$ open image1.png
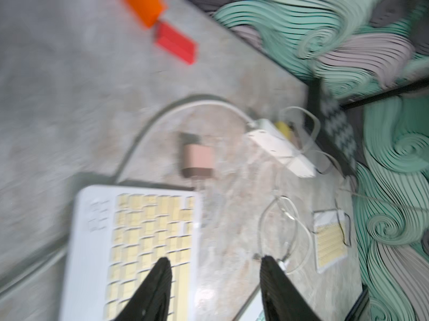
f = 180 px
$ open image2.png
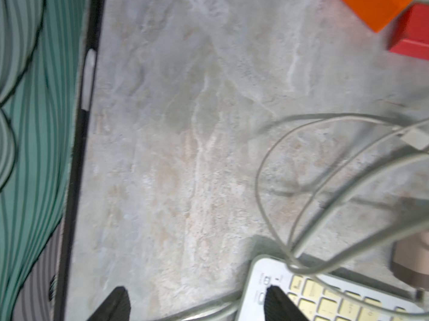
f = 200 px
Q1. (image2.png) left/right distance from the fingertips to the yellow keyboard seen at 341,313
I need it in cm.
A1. 13.9 cm right

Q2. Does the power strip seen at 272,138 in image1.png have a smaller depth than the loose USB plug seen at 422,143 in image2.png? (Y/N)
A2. N

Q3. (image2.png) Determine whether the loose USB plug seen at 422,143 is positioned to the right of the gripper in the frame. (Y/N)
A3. Y

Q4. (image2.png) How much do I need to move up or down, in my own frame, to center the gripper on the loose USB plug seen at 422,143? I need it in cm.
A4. 3.6 cm up

